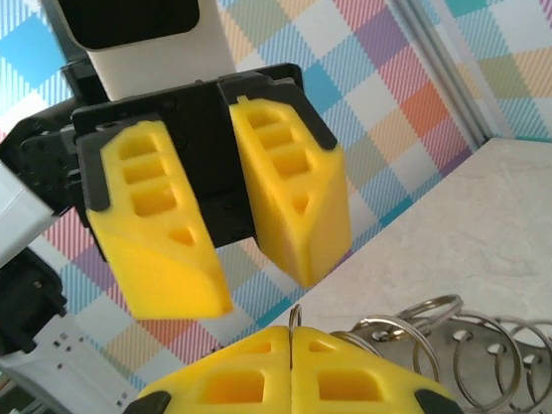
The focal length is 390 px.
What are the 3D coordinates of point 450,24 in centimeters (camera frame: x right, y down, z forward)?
(32.1, -33.6, 70.0)

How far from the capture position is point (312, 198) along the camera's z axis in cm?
9.8

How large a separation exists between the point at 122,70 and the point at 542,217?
1.944ft

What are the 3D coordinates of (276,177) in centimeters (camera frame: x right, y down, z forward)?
(0.0, -0.8, 10.6)

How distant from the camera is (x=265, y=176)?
0.11m

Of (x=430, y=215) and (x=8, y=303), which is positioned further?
(x=430, y=215)

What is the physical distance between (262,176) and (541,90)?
70.4 cm

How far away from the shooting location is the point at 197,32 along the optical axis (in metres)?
0.14

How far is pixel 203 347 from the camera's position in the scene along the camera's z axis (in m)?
0.84

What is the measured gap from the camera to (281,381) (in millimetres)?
66

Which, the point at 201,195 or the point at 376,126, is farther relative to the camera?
the point at 376,126

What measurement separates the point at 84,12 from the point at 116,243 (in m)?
0.08

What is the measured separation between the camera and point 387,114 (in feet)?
2.62

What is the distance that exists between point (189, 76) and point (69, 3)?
4.5 cm

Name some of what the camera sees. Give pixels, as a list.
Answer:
- keyring [487, 358]

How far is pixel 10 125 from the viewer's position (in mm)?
678

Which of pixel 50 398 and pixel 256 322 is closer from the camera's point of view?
pixel 50 398

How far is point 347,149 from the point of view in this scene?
801 mm
